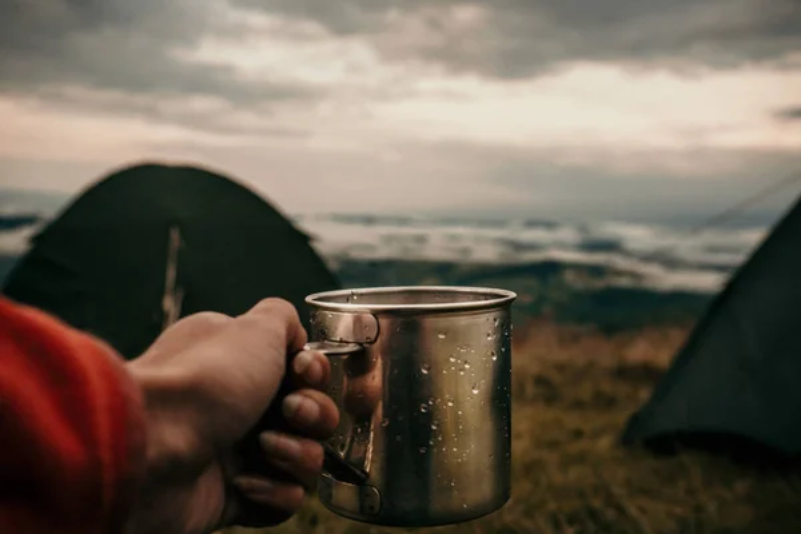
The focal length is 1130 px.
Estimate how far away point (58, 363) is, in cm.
35.3
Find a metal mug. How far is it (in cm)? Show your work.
Pixel: (415, 403)
Endpoints: (413, 289), (421, 526)
Span in the image = √((421 − 413)² + (526 − 289)²) = 237 px
Real span ≈ 9.2 cm
Distance from the camera = focal length × real span / span in the image = 1130 × 9.2 / 237 = 43.9 cm
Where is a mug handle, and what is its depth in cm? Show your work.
Pixel: (330, 453)
Endpoints: (331, 342), (345, 479)
Span in the image = √((345 − 331)² + (479 − 342)²) = 138 px
Real span ≈ 5.5 cm
Distance from the camera = focal length × real span / span in the image = 1130 × 5.5 / 138 = 45.0 cm
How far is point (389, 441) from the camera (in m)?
0.433
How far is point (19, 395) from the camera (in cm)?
34.4
